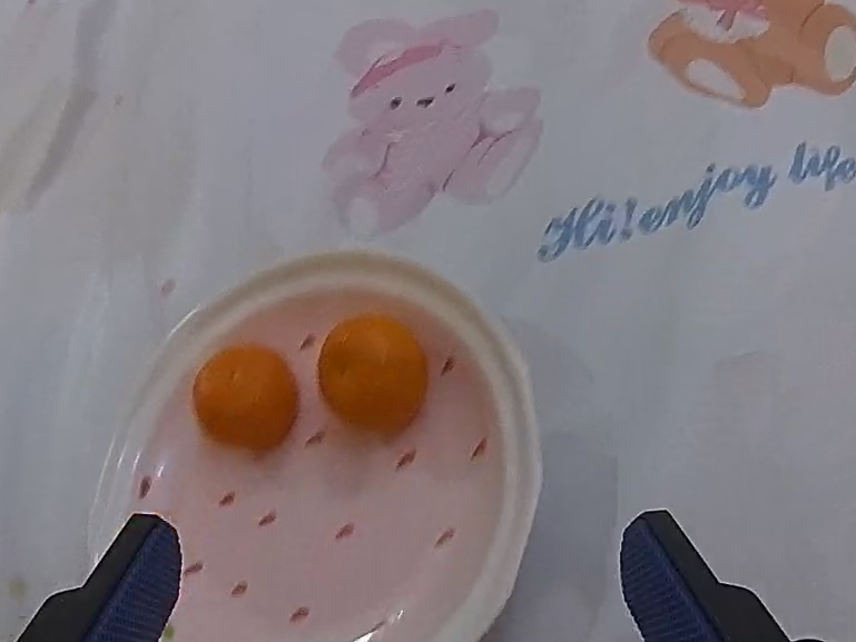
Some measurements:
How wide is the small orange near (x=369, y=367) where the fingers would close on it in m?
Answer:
roughly 0.041m
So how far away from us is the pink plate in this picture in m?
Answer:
roughly 0.249m
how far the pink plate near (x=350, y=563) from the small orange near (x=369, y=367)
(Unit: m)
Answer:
roughly 0.075m
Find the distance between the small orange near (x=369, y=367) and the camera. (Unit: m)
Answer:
roughly 0.246m
